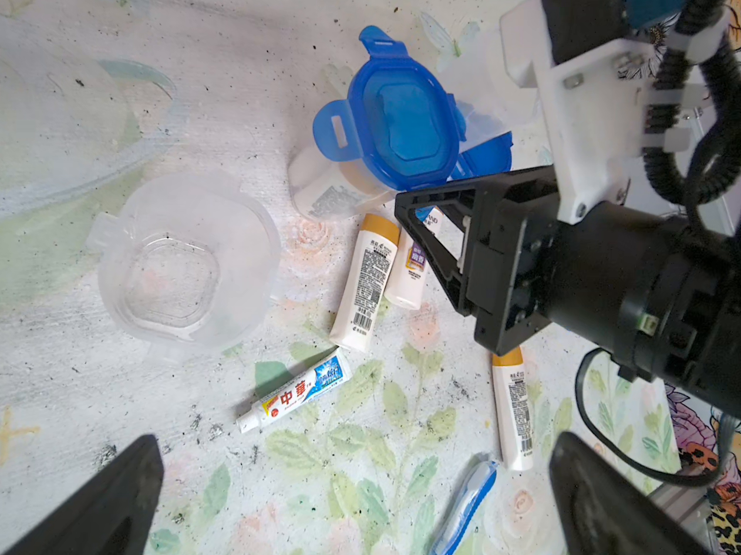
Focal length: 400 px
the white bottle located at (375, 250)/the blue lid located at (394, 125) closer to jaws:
The blue lid
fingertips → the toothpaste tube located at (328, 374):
25.6 cm
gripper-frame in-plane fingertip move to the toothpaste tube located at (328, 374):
2.8 cm to the left / 16.7 cm down
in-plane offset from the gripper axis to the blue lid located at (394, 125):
2.1 cm to the right / 3.4 cm up
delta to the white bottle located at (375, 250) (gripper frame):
1.3 cm to the right / 9.0 cm down / 26.2 cm forward
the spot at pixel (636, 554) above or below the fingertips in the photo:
Below
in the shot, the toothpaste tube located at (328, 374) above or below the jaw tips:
Above
